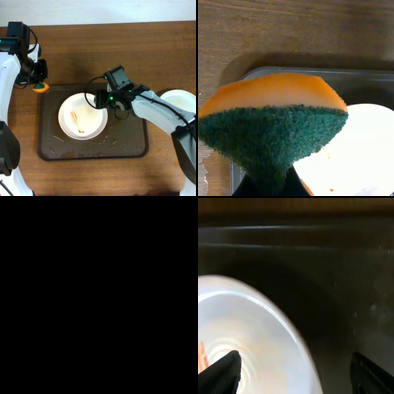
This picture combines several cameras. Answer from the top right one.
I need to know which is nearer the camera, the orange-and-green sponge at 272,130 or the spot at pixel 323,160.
the orange-and-green sponge at 272,130
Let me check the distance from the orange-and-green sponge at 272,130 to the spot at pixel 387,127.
10.3 in
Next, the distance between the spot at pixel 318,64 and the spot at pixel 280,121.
7.1 in
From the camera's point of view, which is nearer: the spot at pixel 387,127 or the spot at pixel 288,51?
the spot at pixel 288,51
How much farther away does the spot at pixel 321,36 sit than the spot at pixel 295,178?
6.2 in
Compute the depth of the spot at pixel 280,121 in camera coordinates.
2.4 in
